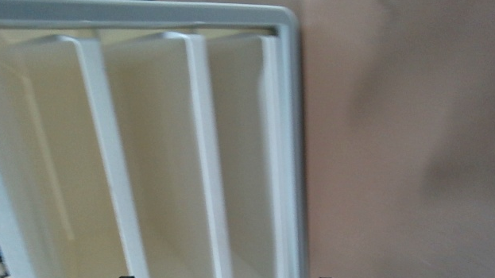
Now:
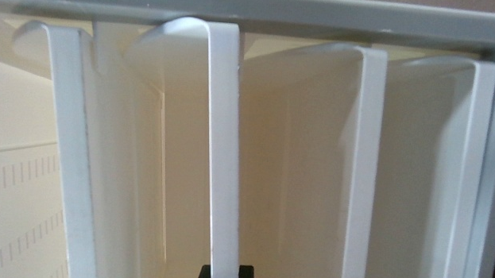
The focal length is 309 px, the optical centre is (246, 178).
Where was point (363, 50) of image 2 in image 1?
[185, 36]
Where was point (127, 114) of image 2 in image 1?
[4, 104]
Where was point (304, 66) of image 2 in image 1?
[152, 48]
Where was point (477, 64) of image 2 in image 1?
[263, 38]
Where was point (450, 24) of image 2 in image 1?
[239, 14]
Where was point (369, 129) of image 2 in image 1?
[202, 90]
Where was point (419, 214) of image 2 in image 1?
[257, 144]
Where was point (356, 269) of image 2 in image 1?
[215, 185]
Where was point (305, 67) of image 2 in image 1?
[153, 48]
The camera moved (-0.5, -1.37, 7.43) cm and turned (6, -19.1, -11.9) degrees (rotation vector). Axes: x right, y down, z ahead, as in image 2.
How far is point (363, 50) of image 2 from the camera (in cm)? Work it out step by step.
Match in image 1: (185, 36)
Lens distortion: small
With the camera's turn undone = (185, 36) rotated by (-6, 19.1, 11.9) degrees = (315, 74)
Shift in x = 315 - 363 = -48 px
Pixels from centre = 315 - 246 = 69 px
Depth = (focal length * move right - pixels from centre * move ahead) / shift = (309 * (-0.5) - 69 * 7.43) / (-48) = (-154.5 - 512.67) / (-48) = -667.17 / (-48) = 13.9 cm
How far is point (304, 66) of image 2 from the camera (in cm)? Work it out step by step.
Match in image 1: (152, 48)
Lens distortion: small
With the camera's turn undone = (152, 48) rotated by (-6, 19.1, 11.9) degrees = (282, 83)
Shift in x = 282 - 304 = -22 px
Pixels from centre = 282 - 246 = 36 px
Depth = (focal length * move right - pixels from centre * move ahead) / shift = (309 * (-0.5) - 36 * 7.43) / (-22) = (-154.5 - 267.48) / (-22) = -421.98 / (-22) = 19.2 cm
